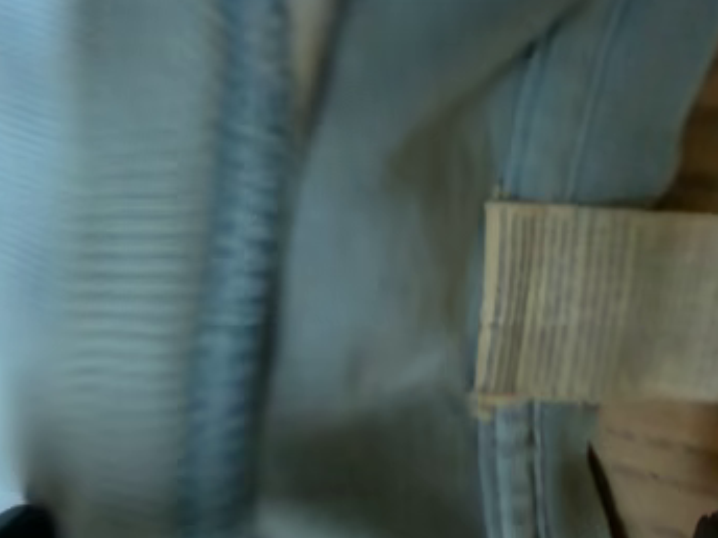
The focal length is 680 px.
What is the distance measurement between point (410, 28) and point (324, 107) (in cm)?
1.6

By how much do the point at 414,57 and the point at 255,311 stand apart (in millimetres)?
44

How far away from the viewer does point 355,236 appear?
10.0cm

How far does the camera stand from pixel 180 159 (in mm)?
98

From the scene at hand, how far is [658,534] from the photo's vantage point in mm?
108

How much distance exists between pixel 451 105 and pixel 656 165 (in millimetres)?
29

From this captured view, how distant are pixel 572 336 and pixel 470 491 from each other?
29 mm

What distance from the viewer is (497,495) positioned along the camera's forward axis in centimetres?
10.5

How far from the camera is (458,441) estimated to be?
4.07 inches

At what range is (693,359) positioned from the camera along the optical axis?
0.323ft

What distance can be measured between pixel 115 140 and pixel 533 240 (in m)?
0.06

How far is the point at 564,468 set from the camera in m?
0.11

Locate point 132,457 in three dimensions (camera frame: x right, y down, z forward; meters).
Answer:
(-0.036, 0.030, 0.107)

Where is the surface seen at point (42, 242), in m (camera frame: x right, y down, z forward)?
(-0.050, -0.004, 0.109)

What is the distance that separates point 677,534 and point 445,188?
2.69 inches

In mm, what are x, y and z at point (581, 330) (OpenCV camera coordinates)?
(32, 9, 98)

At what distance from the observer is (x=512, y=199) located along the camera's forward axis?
9.4 cm

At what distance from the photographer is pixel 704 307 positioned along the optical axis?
0.10 metres

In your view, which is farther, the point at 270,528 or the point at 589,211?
the point at 270,528
